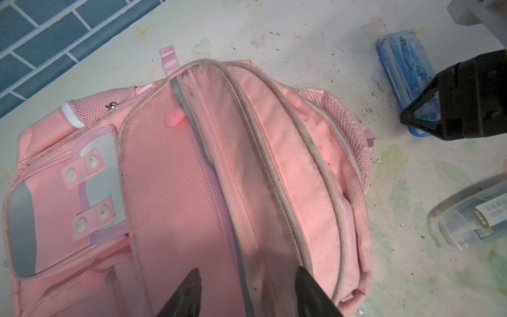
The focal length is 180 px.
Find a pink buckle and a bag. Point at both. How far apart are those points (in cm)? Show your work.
Pink buckle: at (97, 216), depth ~ 19.9 cm
Bag: at (208, 169), depth ~ 15.3 cm
Difference in the image plane ~ 14.2 cm
Depth difference = 19.9 - 15.3 = 4.6 cm
Total distance = sqrt(difference in the image plane**2 + depth difference**2) = sqrt(14.2**2 + 4.6**2) = 14.9 cm
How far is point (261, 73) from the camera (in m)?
0.168
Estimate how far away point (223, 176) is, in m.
0.138
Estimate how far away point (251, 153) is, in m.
0.131
